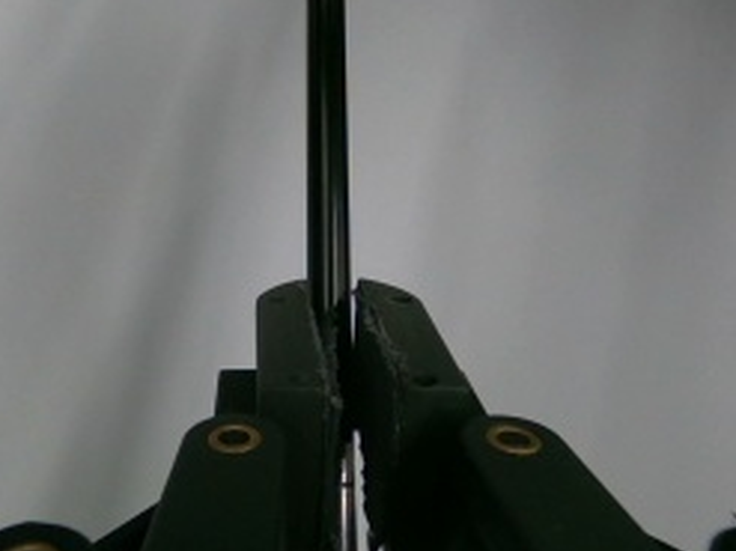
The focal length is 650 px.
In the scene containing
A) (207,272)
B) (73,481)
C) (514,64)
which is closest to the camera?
(73,481)

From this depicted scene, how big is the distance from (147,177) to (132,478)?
0.346ft

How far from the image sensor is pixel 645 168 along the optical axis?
261mm

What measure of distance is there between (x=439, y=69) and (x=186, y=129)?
10.1 centimetres

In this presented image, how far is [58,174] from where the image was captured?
222 mm

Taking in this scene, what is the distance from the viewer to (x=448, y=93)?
258mm

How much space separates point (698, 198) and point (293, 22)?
16.8cm

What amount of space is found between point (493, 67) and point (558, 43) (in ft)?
0.099

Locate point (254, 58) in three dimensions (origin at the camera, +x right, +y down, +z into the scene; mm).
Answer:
(-44, -84, 250)

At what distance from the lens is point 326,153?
0.101m

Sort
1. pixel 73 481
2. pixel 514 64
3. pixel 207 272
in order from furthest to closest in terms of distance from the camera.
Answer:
pixel 514 64, pixel 207 272, pixel 73 481

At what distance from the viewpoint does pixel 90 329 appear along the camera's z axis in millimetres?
207

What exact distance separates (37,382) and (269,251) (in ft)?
0.294

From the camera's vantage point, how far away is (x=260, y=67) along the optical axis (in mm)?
249

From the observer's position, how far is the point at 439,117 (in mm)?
254

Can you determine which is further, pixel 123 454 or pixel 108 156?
pixel 108 156

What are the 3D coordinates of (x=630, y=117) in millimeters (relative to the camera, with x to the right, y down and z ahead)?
(100, -61, 268)

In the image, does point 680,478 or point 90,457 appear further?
point 680,478

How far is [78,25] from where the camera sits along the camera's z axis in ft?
0.794

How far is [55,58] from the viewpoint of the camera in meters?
0.236

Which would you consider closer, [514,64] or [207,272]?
[207,272]

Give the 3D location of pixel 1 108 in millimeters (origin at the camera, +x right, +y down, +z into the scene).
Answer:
(-136, -63, 226)

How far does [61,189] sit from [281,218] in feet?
0.263
